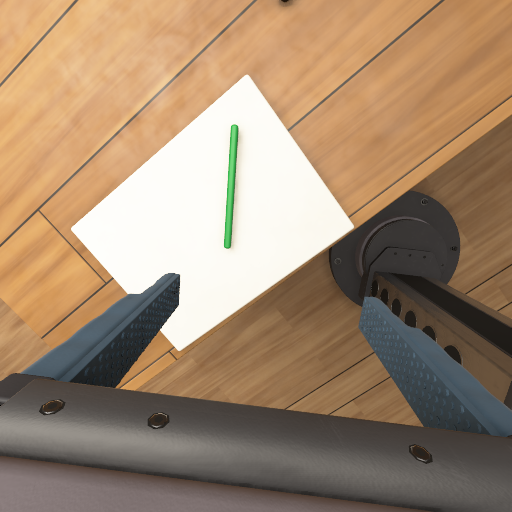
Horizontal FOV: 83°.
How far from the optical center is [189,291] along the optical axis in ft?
1.386

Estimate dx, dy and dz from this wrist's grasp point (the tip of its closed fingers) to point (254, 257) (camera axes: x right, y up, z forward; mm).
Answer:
(-12, 30, 201)

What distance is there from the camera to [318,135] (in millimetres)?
375

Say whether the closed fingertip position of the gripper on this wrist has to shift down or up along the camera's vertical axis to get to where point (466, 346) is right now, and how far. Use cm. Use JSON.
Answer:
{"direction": "down", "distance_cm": 13.5}

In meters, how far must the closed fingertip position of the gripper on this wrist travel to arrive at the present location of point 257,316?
1.051

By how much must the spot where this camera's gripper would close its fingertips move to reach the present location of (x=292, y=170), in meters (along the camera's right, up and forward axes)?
(0.038, 0.143, 0.173)

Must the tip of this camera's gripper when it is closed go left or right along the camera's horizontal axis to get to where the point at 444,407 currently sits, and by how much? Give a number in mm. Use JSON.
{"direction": "right", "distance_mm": 61}

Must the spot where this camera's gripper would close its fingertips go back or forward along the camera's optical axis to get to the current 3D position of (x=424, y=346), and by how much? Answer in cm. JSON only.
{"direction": "back", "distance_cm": 6.9}

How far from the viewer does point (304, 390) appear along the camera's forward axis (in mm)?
1301

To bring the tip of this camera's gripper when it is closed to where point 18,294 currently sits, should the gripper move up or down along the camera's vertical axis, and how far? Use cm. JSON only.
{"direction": "down", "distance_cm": 2.7}

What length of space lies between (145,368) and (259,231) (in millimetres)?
287

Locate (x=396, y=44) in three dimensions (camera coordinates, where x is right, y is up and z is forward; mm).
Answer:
(169, 254, 349)

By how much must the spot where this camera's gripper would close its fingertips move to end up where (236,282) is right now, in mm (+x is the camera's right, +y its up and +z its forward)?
(-38, -6, 211)

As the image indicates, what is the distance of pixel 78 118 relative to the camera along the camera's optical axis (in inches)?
15.10

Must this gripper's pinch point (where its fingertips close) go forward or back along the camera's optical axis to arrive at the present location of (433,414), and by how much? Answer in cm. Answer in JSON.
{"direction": "back", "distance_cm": 9.1}

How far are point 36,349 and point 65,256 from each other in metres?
1.216

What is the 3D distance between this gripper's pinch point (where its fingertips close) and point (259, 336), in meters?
1.093

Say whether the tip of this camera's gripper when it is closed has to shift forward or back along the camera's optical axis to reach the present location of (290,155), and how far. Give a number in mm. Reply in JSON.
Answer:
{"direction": "forward", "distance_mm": 169}

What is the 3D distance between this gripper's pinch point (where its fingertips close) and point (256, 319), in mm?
1057

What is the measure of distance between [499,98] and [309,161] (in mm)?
240
